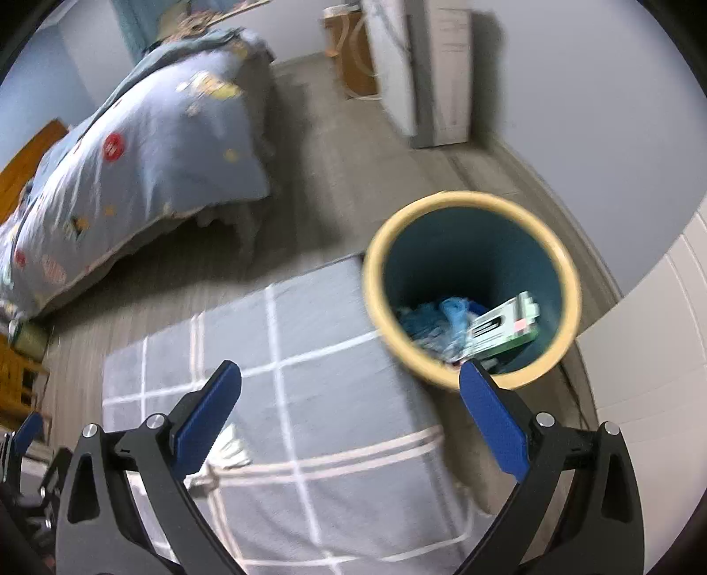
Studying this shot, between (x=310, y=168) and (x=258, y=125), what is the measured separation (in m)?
0.324

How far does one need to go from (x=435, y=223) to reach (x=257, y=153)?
2.126 feet

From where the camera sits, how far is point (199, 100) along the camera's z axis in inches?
15.42

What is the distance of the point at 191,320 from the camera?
35.7 centimetres

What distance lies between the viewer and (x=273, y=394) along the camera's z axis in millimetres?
285

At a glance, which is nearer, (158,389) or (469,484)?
(158,389)

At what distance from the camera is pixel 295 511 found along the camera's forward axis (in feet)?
0.696

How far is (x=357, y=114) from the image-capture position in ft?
3.498

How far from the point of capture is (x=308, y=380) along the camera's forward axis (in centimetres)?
28.6

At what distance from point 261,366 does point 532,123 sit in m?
0.843

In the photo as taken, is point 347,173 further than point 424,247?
Yes

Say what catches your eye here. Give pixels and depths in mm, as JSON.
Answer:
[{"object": "bin", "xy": [570, 283], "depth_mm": 243}, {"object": "white-and-green carton", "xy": [504, 327], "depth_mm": 345}]

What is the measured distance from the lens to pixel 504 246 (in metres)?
0.354

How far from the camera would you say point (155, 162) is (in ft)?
1.421

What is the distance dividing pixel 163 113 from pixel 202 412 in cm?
62.2

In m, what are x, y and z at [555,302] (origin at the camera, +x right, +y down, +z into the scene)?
(0.257, 0.016, 0.269)

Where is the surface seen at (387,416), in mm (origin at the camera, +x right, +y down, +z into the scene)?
(38, 127, 249)

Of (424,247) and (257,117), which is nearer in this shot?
(424,247)
